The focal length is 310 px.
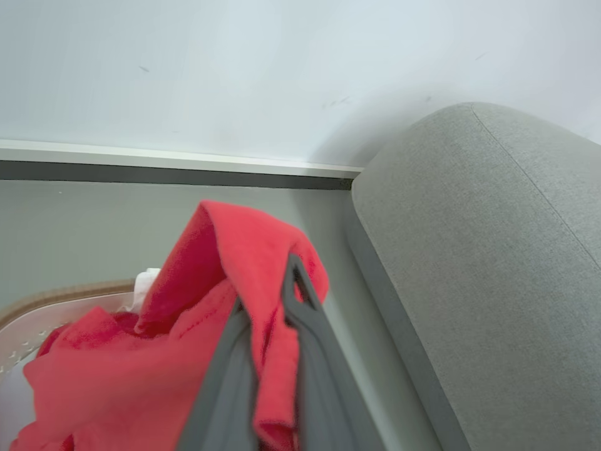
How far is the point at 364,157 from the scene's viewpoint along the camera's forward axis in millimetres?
689

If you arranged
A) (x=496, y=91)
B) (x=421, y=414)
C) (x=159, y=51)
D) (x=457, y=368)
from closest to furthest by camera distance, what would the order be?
(x=159, y=51), (x=457, y=368), (x=421, y=414), (x=496, y=91)

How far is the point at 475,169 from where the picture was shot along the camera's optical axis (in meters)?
0.409

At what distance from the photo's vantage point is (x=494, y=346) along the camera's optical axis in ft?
1.227

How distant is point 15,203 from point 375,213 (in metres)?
0.528

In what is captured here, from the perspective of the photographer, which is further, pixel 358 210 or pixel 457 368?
pixel 358 210

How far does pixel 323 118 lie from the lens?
543 millimetres

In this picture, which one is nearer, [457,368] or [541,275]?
[541,275]

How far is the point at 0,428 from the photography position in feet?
0.637

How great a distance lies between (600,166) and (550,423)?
33.7 cm

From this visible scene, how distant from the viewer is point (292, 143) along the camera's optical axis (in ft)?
1.850

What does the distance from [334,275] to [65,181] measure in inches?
18.73

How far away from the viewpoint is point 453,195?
1.380ft

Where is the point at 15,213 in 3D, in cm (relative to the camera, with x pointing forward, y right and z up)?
(36.3, -37.8, 1.7)

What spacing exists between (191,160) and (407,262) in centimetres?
37.2

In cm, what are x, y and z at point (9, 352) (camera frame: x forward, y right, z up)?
(20.6, -22.7, -10.0)

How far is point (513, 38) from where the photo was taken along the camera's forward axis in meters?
0.554

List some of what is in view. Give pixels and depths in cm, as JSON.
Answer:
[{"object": "white skirting board", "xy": [119, 158], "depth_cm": 42.3}, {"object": "grey fabric sofa", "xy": [526, 250], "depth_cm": 36.0}]
